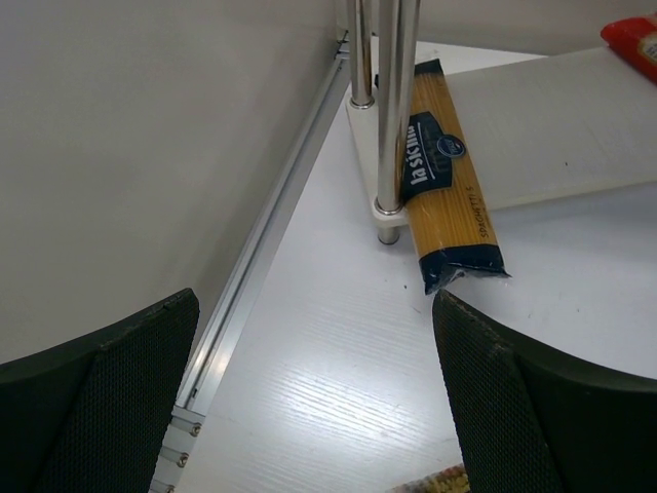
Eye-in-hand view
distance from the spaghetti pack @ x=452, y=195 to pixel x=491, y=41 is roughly 382 millimetres
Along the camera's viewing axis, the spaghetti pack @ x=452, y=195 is 387 millimetres out.
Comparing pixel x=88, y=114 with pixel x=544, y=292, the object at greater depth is pixel x=544, y=292.
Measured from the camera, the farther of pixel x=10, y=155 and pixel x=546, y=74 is pixel x=546, y=74.
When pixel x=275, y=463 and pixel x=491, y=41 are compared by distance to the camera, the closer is pixel x=275, y=463.
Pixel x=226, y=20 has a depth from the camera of 395 millimetres.
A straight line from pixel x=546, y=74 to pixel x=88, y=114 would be 497 millimetres long.
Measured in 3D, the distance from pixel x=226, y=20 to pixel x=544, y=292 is 430 millimetres.
